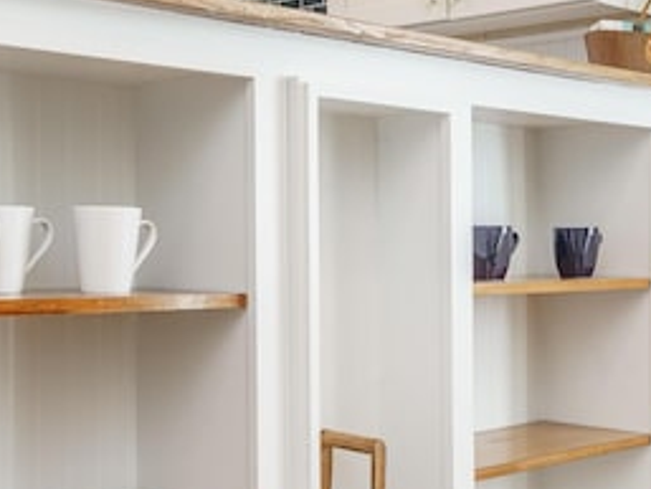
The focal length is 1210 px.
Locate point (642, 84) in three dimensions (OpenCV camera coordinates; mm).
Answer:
(587, -297, 2265)

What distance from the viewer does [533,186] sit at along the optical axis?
2.57 meters

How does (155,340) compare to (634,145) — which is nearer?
(155,340)

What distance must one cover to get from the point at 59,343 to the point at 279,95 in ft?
1.55

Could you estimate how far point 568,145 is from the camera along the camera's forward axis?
251cm

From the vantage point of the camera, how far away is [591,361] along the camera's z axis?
2424 millimetres

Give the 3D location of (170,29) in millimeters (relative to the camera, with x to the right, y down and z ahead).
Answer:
(-199, -277, 1546)

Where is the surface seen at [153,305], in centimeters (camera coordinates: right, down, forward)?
(-22, 8, 152)

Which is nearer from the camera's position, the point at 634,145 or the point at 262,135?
the point at 262,135

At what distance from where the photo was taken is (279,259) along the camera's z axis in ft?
5.45

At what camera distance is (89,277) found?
1.55m

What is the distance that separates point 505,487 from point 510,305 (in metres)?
0.37

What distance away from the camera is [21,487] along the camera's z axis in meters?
1.68

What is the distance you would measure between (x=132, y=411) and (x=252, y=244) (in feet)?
1.17

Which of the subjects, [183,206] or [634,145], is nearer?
[183,206]

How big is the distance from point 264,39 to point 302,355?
0.43m

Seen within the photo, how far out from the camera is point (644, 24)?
2.71 metres

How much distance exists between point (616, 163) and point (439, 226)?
2.14ft

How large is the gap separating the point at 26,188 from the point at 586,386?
49.2 inches

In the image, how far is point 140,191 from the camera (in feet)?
5.88

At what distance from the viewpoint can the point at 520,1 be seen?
9.67 ft
